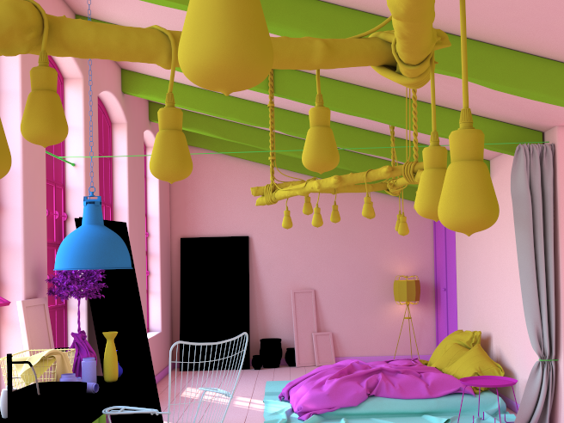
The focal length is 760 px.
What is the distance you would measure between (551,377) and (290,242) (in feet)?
21.5

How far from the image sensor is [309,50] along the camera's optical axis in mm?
1972

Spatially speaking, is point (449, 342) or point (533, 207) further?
point (449, 342)

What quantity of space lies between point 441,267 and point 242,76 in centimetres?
1198

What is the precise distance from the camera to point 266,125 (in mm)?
9386

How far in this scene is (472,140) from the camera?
49.3 inches

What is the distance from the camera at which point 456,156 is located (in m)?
1.26

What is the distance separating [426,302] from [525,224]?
6.02 metres

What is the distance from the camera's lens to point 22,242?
580cm

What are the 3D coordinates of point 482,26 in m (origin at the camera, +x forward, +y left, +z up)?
(5.07, -1.33, 1.23)

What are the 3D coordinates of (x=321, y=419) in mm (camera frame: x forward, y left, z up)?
(8145, -433, -2249)

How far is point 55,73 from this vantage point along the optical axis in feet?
5.72

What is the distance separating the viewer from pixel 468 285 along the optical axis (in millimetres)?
10470

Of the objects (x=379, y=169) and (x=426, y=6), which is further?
(x=379, y=169)

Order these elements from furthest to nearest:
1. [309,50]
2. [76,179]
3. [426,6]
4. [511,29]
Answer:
[76,179] → [511,29] → [309,50] → [426,6]

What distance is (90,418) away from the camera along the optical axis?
4905 mm

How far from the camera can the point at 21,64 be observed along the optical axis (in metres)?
5.91

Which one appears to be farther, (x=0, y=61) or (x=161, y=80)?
(x=161, y=80)

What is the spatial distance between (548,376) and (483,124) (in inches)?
97.4

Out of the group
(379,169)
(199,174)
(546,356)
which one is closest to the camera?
(379,169)

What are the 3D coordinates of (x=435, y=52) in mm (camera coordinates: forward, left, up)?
(5344, -1072, 1110)

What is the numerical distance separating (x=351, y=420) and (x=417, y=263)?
5.28 m

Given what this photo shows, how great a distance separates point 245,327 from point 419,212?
1099 centimetres
